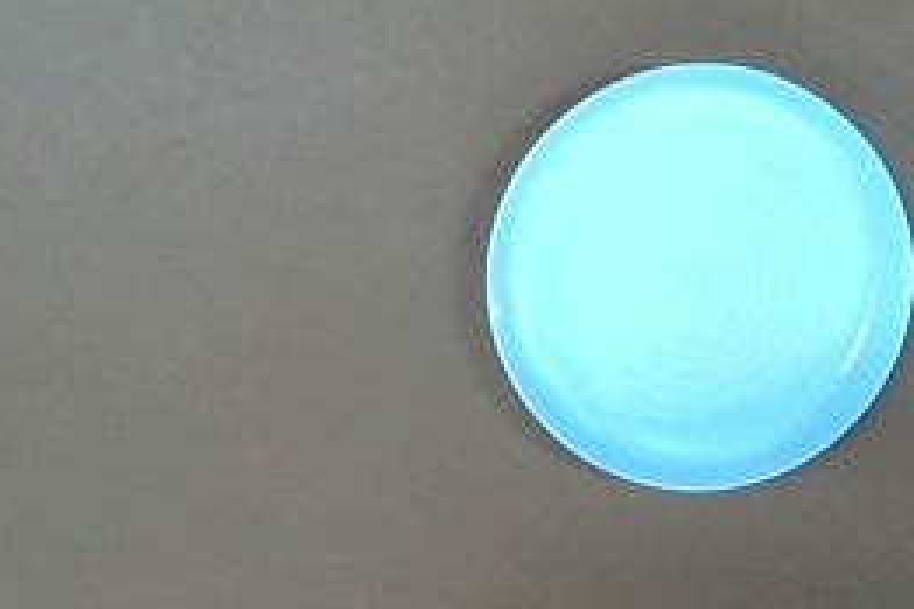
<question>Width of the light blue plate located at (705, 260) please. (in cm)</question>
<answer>Maybe 18.4cm.</answer>
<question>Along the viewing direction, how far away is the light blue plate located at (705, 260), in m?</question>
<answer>I'd say 0.597m.</answer>
